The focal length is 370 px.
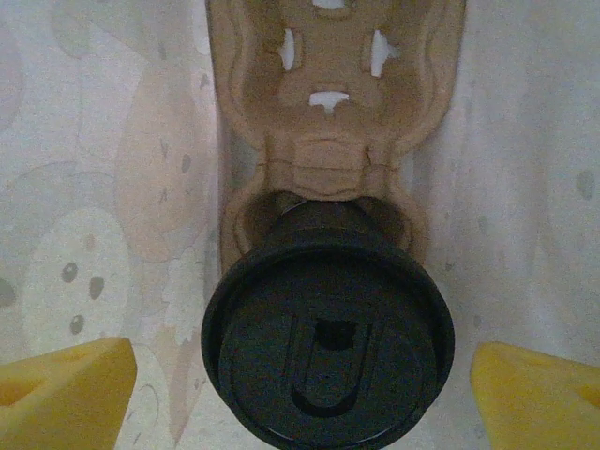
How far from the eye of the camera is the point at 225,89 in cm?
17.0

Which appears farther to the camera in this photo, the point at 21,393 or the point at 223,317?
the point at 223,317

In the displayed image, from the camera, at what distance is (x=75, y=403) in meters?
0.07

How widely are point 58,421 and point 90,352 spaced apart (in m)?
0.02

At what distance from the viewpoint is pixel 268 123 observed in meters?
0.18

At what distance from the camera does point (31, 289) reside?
9.6 centimetres

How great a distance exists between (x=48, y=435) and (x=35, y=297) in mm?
45

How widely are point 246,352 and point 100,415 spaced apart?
47 mm

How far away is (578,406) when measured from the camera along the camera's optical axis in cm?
6.2

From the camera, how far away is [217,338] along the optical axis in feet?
0.42

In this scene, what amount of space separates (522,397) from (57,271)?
120mm

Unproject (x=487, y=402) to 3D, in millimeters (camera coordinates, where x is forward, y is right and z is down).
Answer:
(88, 45, 43)

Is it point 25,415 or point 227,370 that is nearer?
point 25,415

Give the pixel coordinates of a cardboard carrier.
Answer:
[330,94]

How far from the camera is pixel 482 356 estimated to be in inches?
3.55

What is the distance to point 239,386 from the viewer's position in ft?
0.41

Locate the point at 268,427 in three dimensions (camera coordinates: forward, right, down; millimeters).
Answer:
(128, -10, 71)

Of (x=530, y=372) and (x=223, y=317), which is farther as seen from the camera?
(x=223, y=317)
